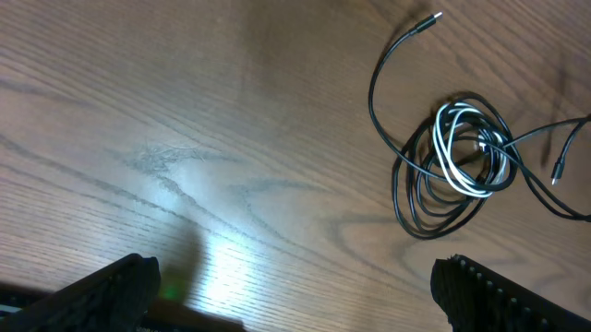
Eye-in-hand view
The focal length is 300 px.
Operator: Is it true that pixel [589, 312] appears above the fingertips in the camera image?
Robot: no
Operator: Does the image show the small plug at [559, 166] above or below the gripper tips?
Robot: above
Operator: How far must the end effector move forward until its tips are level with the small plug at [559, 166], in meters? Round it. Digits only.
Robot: 0.26
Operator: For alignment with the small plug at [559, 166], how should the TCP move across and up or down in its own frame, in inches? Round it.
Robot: right 13, down 4
